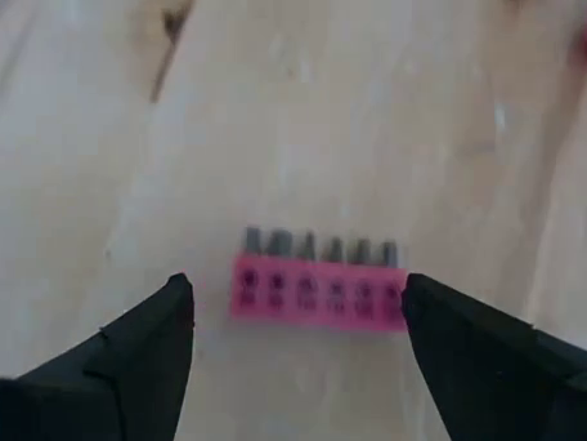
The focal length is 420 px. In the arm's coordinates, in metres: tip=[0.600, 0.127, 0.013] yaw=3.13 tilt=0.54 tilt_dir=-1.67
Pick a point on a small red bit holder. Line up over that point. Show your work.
Small red bit holder: at (321, 290)
Spot straight below the gripper: (300, 304)
Offset right in the picture ≈ 0.007 m
Offset up in the picture ≈ 0.004 m
Picture right, in the arm's axes = (cos(yaw), sin(yaw)) = (cos(3.13), sin(3.13)) = (-1.000, 0.012)
Picture up, in the arm's axes = (-sin(yaw), cos(yaw)) = (-0.012, -1.000)
Move = offset right · picture right + offset up · picture up = 0.007 · (-1.000, 0.012) + 0.004 · (-0.012, -1.000) = (-0.007, -0.004) m
New position = tip + move = (0.600, 0.127) + (-0.007, -0.004) = (0.593, 0.123) m
Length of the move = √((-0.007)² + (-0.004)²) = 0.008 m
Lined up before the move (within 0.02 m)? 0.008 < 0.02, so yes
